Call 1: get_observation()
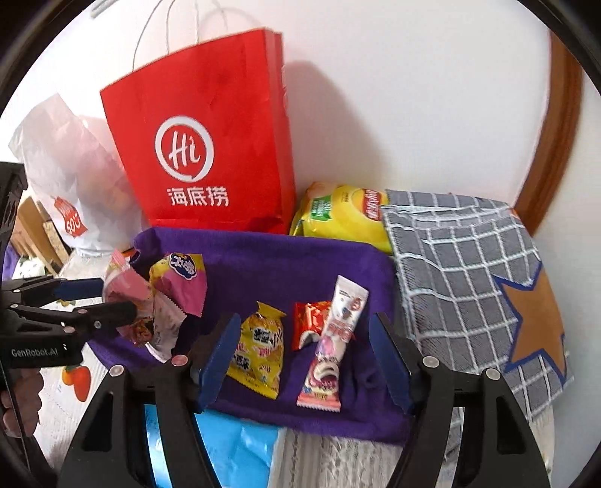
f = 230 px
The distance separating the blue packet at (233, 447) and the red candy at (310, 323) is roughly 135 millimetres.
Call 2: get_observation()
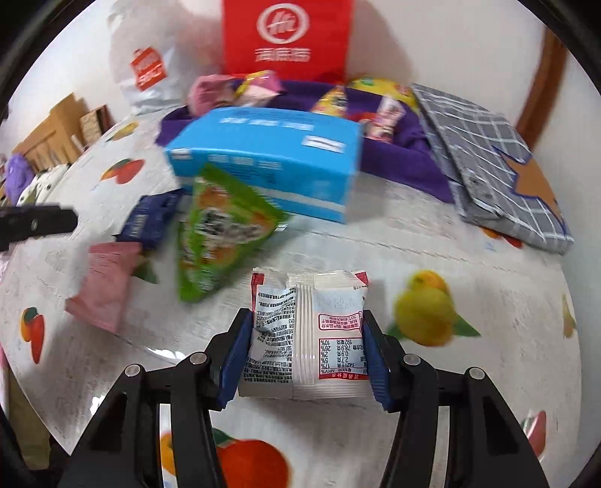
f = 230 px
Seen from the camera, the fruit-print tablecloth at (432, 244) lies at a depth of 179 millimetres.
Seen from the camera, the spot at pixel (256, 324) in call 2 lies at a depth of 108 millimetres.
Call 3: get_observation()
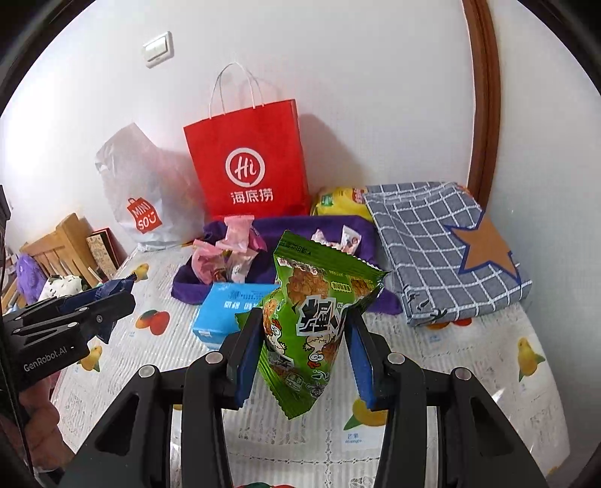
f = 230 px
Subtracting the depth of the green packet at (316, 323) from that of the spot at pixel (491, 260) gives 217 millimetres.
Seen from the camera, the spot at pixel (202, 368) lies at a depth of 68 millimetres.
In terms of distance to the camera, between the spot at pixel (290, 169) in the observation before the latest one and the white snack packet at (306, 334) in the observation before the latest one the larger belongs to the spot at pixel (290, 169) in the observation before the latest one.
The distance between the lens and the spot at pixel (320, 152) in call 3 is 511 millimetres.
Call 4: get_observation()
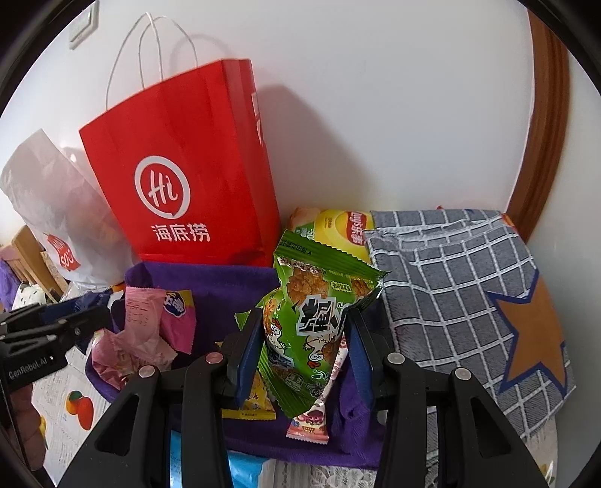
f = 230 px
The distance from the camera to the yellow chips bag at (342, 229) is 310 millimetres.
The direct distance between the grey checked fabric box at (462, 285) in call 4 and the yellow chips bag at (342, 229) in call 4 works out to 177 millimetres.
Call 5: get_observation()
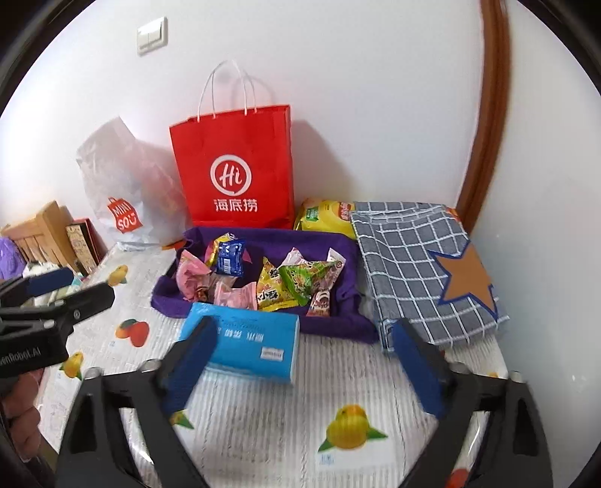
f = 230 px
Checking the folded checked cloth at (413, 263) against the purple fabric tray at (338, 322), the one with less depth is the purple fabric tray.
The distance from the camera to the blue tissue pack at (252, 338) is 261 millimetres.
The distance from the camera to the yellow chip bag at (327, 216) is 491 millimetres.
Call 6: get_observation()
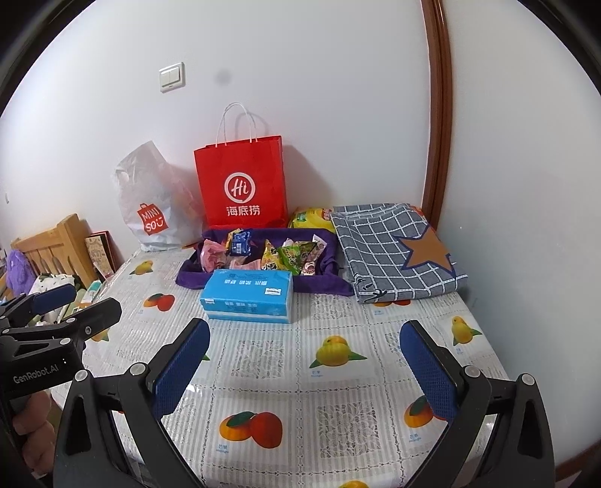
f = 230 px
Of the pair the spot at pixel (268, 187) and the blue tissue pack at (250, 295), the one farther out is the spot at pixel (268, 187).
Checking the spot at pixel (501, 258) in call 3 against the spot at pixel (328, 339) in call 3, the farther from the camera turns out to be the spot at pixel (501, 258) in call 3.
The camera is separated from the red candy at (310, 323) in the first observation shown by 217 millimetres.
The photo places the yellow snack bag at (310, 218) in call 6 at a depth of 640 millimetres.
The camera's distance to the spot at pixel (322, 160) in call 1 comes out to 337 millimetres.
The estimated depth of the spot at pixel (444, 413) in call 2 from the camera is 103 millimetres.
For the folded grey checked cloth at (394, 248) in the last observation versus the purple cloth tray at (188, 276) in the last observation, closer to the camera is the purple cloth tray.
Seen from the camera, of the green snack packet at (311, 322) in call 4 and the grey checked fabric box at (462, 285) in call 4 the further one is the grey checked fabric box.
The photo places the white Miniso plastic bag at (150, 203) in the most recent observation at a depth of 515 millimetres.
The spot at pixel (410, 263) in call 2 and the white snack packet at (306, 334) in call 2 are 110 millimetres apart.
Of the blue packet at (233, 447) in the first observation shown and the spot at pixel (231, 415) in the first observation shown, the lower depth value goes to the blue packet at (233, 447) in the first observation shown.
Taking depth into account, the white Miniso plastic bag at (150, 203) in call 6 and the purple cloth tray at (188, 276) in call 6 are 255 millimetres apart.
